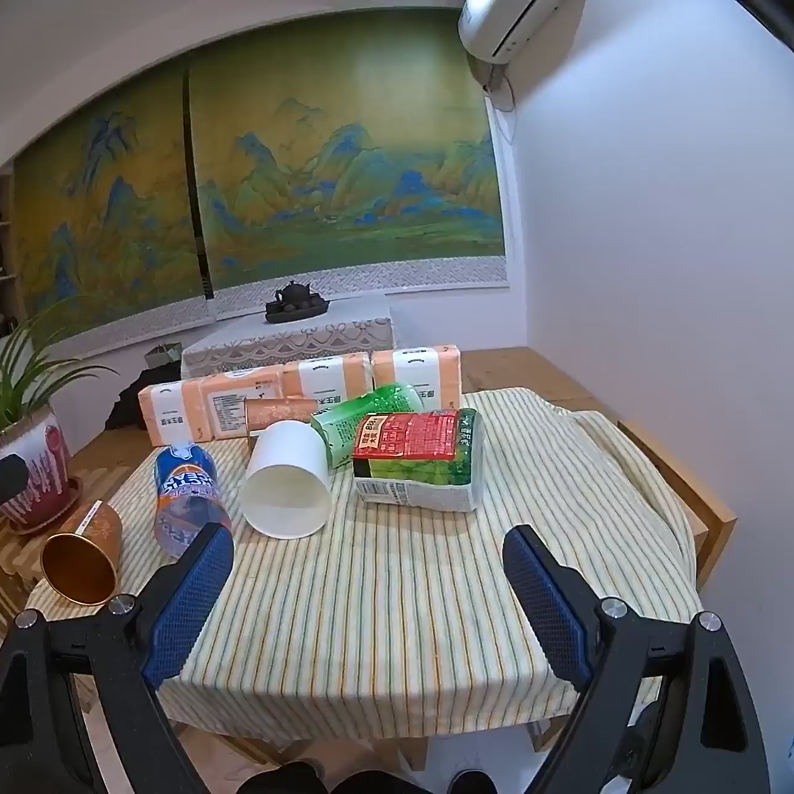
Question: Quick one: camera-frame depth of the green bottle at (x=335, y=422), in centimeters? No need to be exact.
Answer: About 38 centimeters.

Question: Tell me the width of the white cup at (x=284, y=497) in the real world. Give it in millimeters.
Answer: About 67 millimeters.

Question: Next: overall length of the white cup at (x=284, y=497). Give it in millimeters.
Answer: About 108 millimeters.

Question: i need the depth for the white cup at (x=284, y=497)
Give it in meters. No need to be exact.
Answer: About 0.29 meters.

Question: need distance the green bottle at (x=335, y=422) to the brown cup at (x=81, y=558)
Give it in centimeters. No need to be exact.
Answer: About 29 centimeters.

